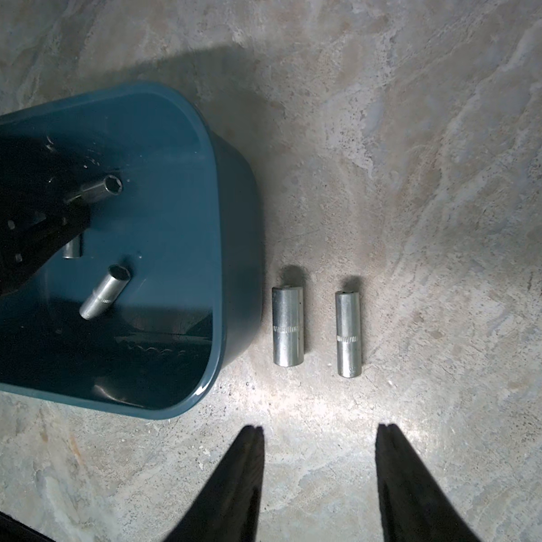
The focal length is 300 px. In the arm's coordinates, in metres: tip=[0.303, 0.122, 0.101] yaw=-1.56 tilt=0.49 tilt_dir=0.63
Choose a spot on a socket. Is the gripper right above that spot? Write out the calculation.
Socket: at (100, 187)
Spot straight below the gripper: (360, 349)
Gap right in the picture: about -0.198 m
Gap up in the picture: about 0.096 m
Picture right, in the arm's axes = (cos(yaw), sin(yaw)) = (cos(-1.56), sin(-1.56)) = (0.011, -1.000)
Picture up, in the arm's axes = (-sin(yaw), cos(yaw)) = (1.000, 0.011)
Move = gap right * picture right + gap up * picture up = -0.198 * (0.011, -1.000) + 0.096 * (1.000, 0.011) = (0.094, 0.199) m
Goal = tip + move = (0.303, 0.122) + (0.094, 0.199) = (0.397, 0.321) m
Distance to move = sqrt(0.094^2 + 0.199^2) = 0.220 m
Lined up (within 0.02 m)? 0.220 >= 0.02, so no
